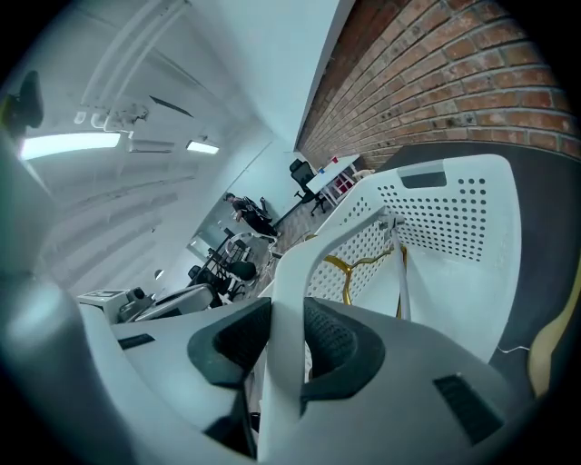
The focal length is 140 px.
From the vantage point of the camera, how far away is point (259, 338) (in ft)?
0.282

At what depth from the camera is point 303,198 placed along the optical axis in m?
2.959

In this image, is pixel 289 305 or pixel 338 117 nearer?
pixel 289 305

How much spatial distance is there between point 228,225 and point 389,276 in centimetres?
508.0

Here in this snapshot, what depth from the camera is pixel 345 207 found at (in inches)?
10.36

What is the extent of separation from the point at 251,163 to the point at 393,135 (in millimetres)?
3921

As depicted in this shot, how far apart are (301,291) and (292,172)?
3038mm

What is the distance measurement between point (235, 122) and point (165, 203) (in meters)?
3.365

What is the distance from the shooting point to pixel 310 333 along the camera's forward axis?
91 millimetres

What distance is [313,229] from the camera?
2.589 metres

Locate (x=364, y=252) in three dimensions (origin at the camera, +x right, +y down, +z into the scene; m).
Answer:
(0.174, 0.051, 0.283)

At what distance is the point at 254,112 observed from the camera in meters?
2.965

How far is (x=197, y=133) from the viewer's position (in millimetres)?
2114

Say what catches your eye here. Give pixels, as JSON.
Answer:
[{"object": "white hanger", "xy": [281, 300]}]

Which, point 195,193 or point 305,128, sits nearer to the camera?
point 305,128

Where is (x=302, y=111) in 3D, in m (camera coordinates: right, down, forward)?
(0.155, -1.182, 1.114)

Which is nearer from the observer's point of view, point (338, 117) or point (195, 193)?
point (338, 117)

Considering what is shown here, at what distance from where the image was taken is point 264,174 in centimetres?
400.7
